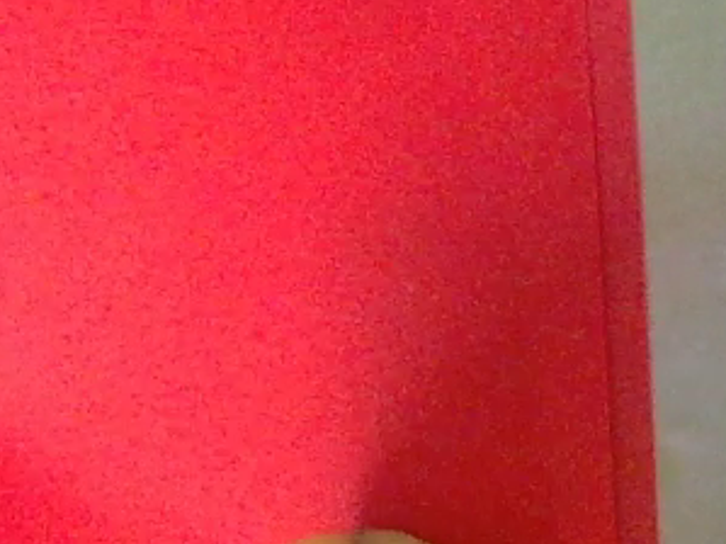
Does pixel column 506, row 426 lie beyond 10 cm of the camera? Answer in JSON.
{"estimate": false}
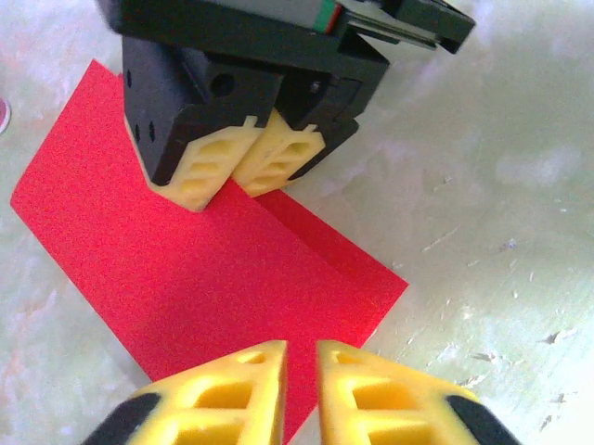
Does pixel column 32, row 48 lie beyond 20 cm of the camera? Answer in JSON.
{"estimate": true}
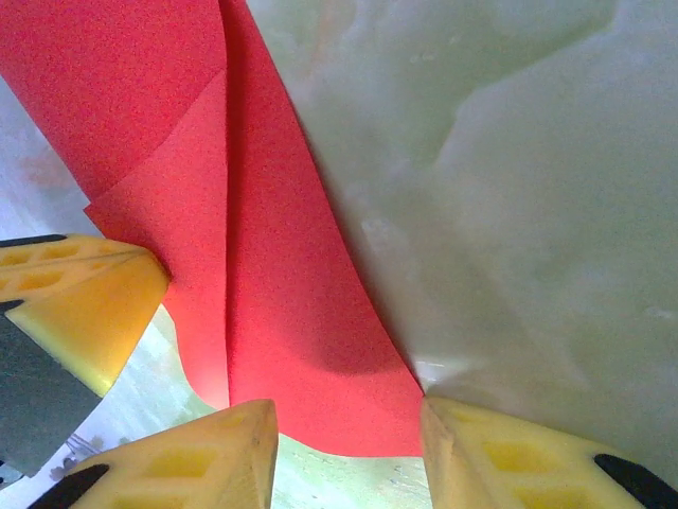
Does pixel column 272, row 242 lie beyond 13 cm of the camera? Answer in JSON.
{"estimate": false}
